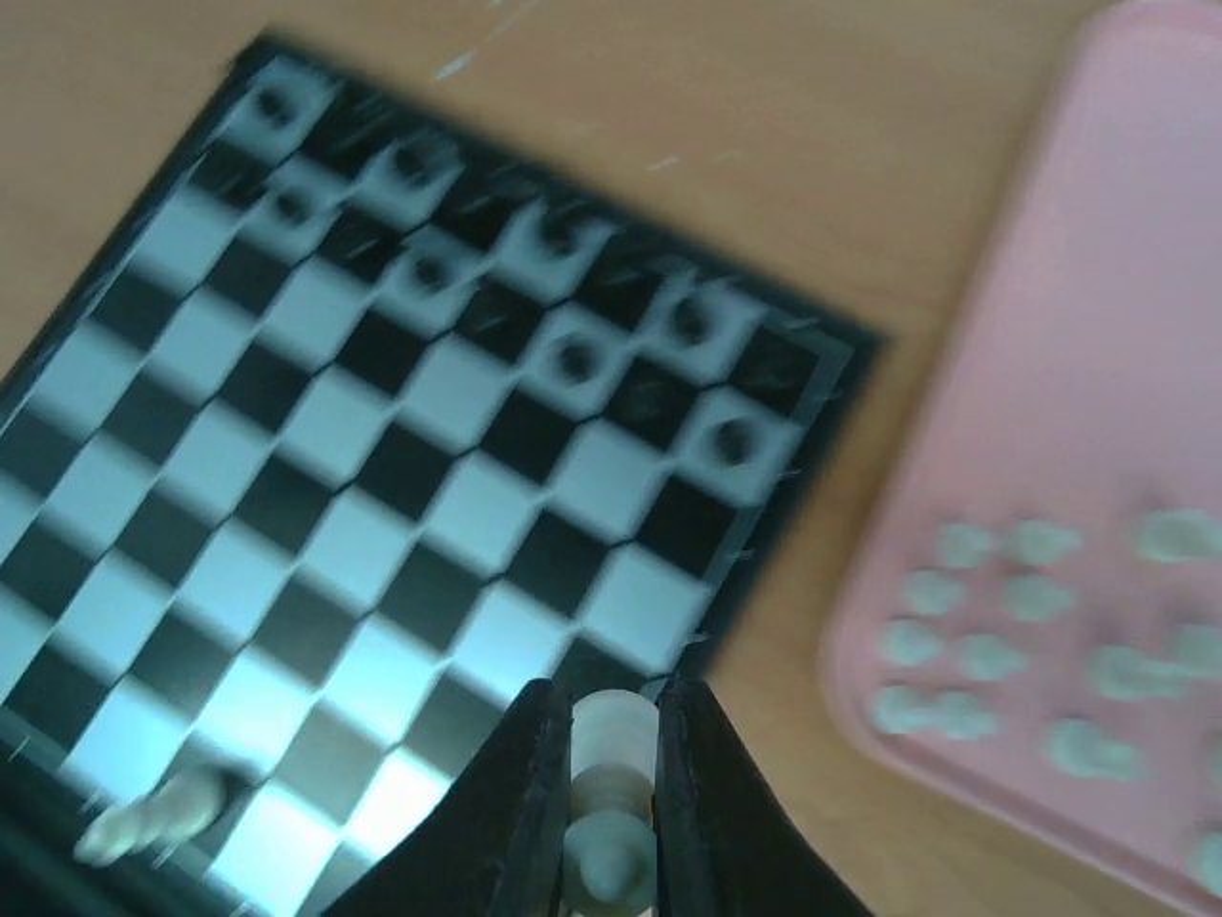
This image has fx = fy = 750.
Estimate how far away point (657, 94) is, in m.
0.303
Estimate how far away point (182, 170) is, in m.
0.292
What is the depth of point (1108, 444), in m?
0.264
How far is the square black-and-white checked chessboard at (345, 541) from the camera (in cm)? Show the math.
Physical span ≈ 23.7 cm
Edge pixels: (221, 762), (551, 176)
Apparent span = √((551 - 221)² + (762 - 176)²) = 673 px
Depth = focal length · physical span / apparent span = 750 · 23.7 / 673 = 26.4 cm
